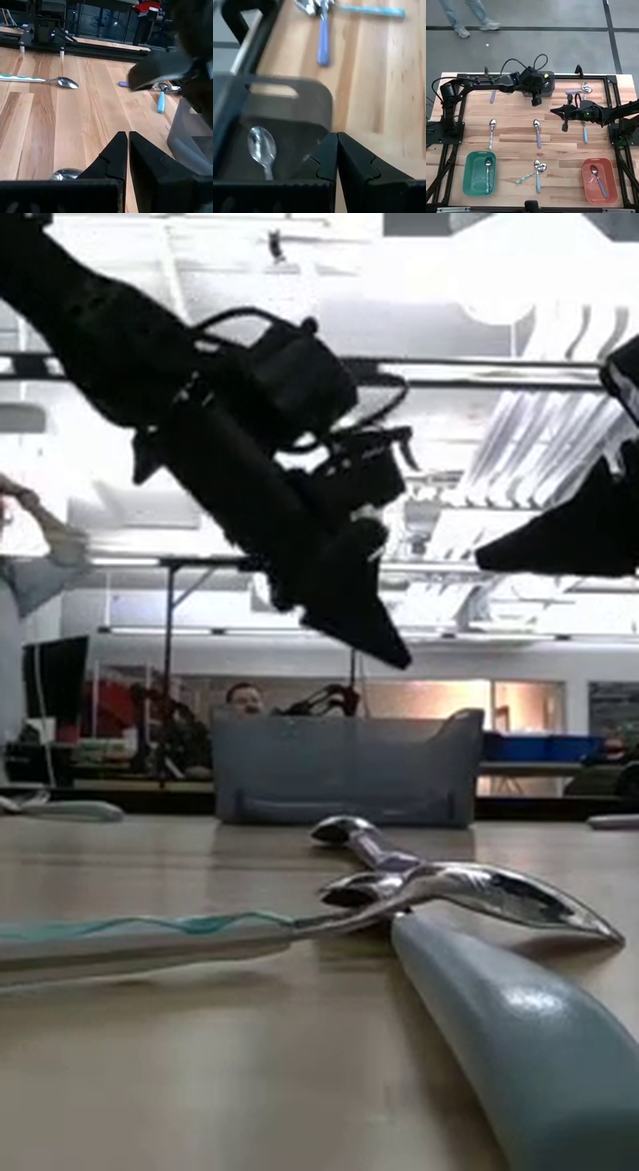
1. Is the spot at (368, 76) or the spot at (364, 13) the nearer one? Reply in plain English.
The spot at (368, 76), by the look of it.
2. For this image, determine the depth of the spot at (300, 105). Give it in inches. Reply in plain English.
8.2 in.
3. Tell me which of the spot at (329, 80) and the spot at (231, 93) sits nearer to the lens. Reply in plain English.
The spot at (231, 93) sits closer.
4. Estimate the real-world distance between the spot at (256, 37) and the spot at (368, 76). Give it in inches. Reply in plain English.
approx 7.3 in
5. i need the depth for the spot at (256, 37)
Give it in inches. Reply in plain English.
It's 11.8 in away.
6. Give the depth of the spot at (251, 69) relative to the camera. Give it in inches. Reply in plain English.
The spot at (251, 69) sits about 11.0 in away.
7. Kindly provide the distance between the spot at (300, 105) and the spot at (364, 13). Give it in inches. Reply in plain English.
~7.7 in
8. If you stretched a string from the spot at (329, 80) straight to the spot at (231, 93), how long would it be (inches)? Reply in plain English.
Estimated: 4.8 in.
